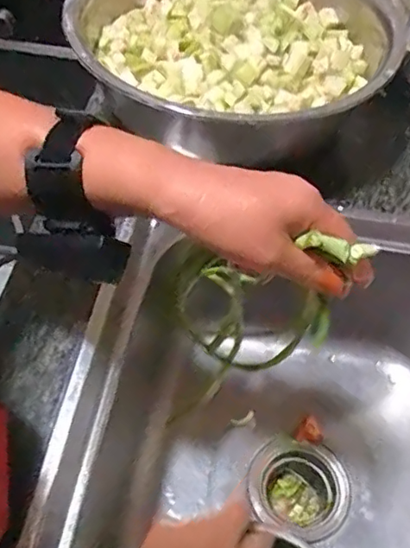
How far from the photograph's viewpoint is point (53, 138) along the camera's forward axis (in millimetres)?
337

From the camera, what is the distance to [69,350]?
46.6cm

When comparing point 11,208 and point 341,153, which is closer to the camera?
point 11,208

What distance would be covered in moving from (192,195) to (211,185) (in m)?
0.013

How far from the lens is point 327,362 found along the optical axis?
2.219ft

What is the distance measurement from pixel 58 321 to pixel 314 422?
0.310 m

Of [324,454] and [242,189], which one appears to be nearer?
[242,189]

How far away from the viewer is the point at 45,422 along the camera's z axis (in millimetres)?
432

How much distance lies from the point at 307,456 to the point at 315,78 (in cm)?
40.6

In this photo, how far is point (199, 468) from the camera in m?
0.606

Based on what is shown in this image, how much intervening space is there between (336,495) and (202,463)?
14.6cm

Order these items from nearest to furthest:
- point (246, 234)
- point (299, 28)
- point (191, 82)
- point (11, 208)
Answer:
1. point (246, 234)
2. point (11, 208)
3. point (191, 82)
4. point (299, 28)

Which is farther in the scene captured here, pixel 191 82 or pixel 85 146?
pixel 191 82

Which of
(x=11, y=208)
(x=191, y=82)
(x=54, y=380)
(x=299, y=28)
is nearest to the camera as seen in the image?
(x=11, y=208)

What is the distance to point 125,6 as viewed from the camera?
0.645m

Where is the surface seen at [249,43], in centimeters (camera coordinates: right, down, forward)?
(4.8, -24.7, 60.9)

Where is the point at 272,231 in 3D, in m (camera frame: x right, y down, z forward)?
(0.039, -0.025, 0.327)

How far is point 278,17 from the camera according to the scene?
61.7 cm

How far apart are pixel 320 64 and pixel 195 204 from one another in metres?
0.337

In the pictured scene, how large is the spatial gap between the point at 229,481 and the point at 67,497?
230 mm

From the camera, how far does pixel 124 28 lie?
24.08 inches

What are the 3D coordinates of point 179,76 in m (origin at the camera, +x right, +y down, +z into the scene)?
(-0.025, -0.199, 0.575)

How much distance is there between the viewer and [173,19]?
633mm
